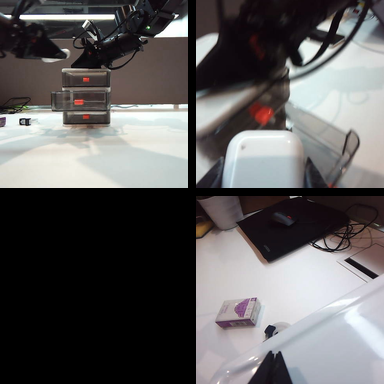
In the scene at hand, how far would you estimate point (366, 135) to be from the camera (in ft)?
1.020

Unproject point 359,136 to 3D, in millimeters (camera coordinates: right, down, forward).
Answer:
(117, 72, 310)

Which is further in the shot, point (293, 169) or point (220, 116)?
point (220, 116)

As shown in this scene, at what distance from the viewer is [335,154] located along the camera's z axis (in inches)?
11.38

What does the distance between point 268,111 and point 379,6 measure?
1.688 ft

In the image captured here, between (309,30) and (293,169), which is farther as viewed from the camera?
(309,30)

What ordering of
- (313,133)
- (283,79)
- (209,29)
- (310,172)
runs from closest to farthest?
1. (310,172)
2. (283,79)
3. (313,133)
4. (209,29)

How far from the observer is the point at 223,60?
16.3cm

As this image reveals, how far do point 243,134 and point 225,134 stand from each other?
0.085 meters

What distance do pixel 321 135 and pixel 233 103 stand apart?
197mm

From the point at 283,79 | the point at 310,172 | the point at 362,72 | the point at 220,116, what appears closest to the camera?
the point at 310,172

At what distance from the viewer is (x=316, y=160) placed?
28.3 centimetres

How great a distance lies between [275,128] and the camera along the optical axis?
0.255m

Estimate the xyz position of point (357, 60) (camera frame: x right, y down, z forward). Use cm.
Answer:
(17.7, -9.0, 48.3)

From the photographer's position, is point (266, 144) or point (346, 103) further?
point (346, 103)

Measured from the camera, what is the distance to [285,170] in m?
0.085

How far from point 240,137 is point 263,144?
0.042ft

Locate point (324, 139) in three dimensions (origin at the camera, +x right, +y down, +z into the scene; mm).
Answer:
(60, 78, 311)

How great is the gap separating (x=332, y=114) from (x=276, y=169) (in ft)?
0.916

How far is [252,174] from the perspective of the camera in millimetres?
83

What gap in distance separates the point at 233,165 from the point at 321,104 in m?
0.300

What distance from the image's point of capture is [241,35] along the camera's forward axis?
0.155m

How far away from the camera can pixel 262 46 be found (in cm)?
16.1
